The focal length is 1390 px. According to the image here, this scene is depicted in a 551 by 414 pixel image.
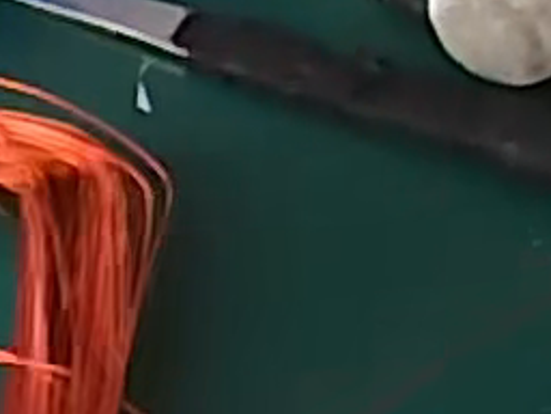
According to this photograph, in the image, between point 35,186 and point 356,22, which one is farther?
point 356,22

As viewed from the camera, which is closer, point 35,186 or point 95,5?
point 35,186

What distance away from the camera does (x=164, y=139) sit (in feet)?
1.42

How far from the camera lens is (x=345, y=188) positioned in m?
0.42

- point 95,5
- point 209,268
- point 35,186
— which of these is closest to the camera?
point 35,186

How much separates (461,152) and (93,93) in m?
0.12

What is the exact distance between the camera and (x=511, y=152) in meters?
0.42

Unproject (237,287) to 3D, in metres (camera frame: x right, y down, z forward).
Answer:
(-0.011, 0.024, 0.414)

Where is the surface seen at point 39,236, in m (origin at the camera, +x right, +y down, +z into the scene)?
(-0.063, 0.008, 0.372)

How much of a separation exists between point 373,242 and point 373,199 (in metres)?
0.01

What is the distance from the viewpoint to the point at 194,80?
1.465 feet

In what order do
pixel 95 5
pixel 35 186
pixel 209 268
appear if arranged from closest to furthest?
pixel 35 186, pixel 209 268, pixel 95 5

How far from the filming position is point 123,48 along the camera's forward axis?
1.495ft

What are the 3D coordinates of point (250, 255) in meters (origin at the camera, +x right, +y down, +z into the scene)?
(-0.007, 0.015, 0.416)

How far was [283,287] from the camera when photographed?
414 mm

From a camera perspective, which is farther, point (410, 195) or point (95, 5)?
point (95, 5)

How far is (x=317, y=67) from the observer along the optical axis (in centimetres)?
44.3

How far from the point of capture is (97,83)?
446mm

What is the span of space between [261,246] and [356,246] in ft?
0.09

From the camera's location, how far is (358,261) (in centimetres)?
41.7

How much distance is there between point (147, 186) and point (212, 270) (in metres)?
0.05
